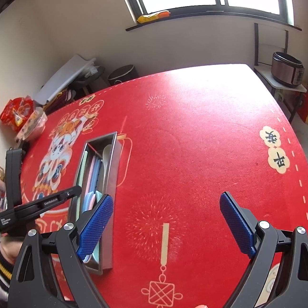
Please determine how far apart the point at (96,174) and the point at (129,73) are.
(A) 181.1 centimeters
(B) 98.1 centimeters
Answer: B
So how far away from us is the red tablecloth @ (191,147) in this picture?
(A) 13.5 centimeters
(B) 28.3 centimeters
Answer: B
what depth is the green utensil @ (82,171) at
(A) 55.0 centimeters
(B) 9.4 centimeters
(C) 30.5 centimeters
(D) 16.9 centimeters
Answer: C
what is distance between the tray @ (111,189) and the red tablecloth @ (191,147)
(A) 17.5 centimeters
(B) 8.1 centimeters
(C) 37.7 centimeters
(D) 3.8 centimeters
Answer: A
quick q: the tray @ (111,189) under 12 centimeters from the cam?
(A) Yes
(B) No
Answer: B
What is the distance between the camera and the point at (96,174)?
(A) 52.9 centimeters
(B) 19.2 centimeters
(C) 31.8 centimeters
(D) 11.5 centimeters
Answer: C
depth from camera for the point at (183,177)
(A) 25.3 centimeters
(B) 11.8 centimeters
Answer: A
